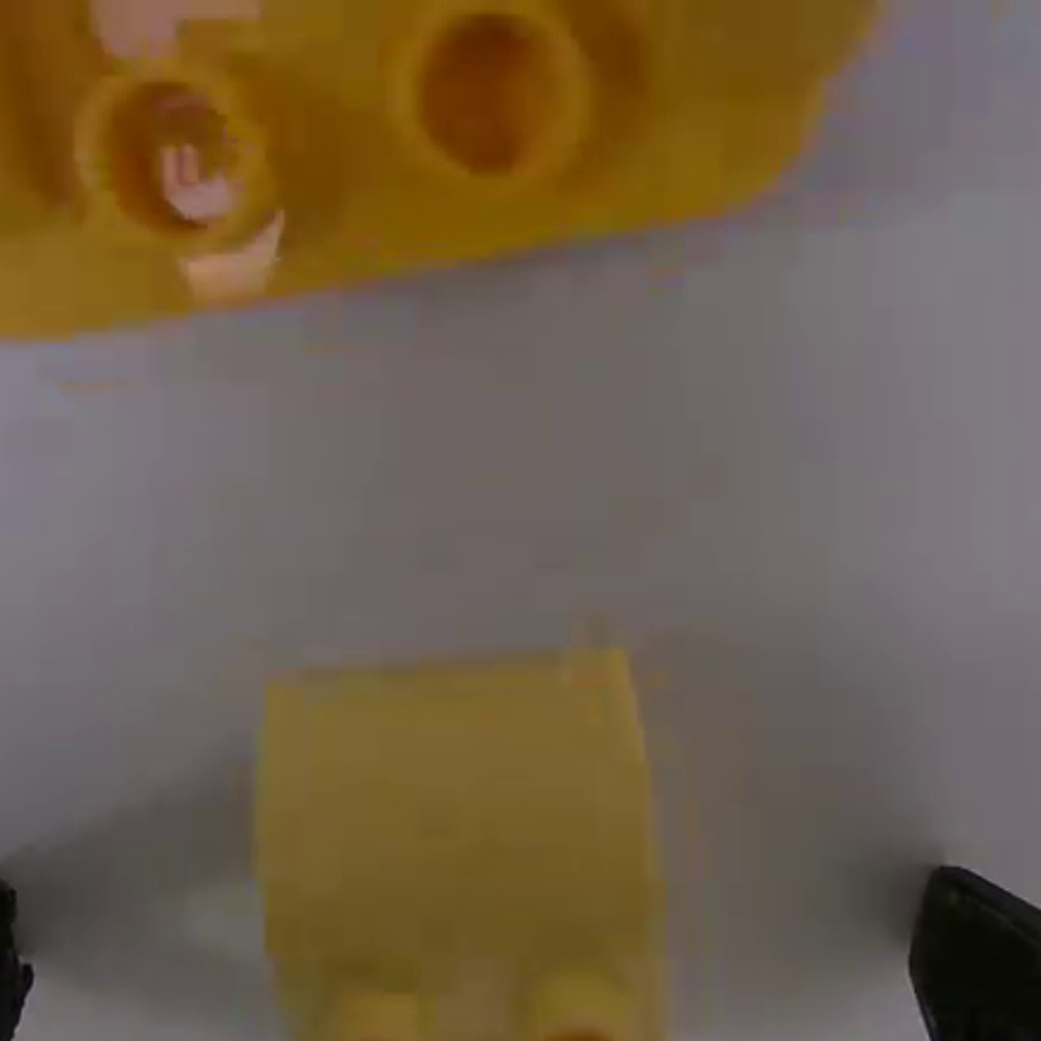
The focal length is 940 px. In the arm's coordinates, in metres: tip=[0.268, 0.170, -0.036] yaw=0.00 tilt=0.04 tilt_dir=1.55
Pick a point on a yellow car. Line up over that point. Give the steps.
Yellow car: at (337, 142)
Going straight down, the gripper lands at: (465, 927)
Error right in the image: about -0.005 m
Error up in the image: about 0.071 m
Image right, in the arm's axes = (cos(yaw), sin(yaw)) = (cos(0.00), sin(0.00)) = (1.000, 0.000)
Image up, in the arm's axes = (-sin(yaw), cos(yaw)) = (0.000, 1.000)
Move = error right * image right + error up * image up = -0.005 * (1.000, 0.000) + 0.071 * (0.000, 1.000) = (-0.005, 0.071) m
Target = tip + move = (0.268, 0.170) + (-0.005, 0.071) = (0.263, 0.241) m
Distance to move = sqrt((-0.005)^2 + 0.071^2) = 0.071 m
Lined up before moving (within 0.02 m)? 0.071 >= 0.02, so no
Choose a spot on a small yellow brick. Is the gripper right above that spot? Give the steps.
Small yellow brick: at (464, 839)
Going straight down, the gripper lands at: (465, 927)
Error right in the image: about 0.001 m
Error up in the image: about 0.024 m
Image right, in the arm's axes = (cos(yaw), sin(yaw)) = (cos(0.00), sin(0.00)) = (1.000, 0.000)
Image up, in the arm's axes = (-sin(yaw), cos(yaw)) = (0.000, 1.000)
Move = error right * image right + error up * image up = 0.001 * (1.000, 0.000) + 0.024 * (0.000, 1.000) = (0.001, 0.024) m
Target = tip + move = (0.268, 0.170) + (0.001, 0.024) = (0.269, 0.194) m
Distance to move = sqrt(0.001^2 + 0.024^2) = 0.024 m
Lined up (within 0.02 m)? 0.024 >= 0.02, so no
